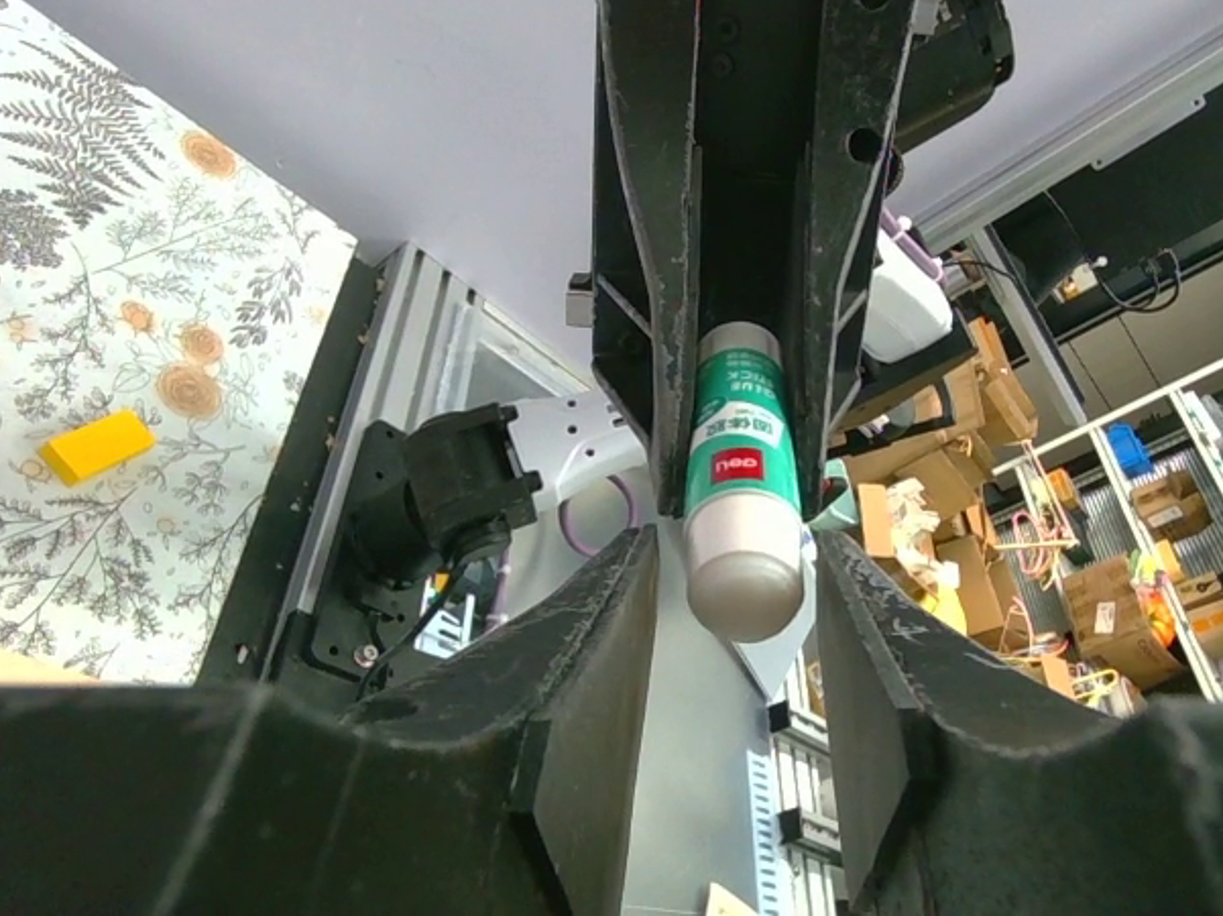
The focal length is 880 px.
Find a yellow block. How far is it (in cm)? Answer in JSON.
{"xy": [114, 438], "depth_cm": 48.9}
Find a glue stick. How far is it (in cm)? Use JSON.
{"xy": [743, 489], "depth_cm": 14.0}
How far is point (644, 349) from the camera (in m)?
0.214
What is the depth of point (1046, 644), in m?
3.675
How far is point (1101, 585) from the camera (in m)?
3.765
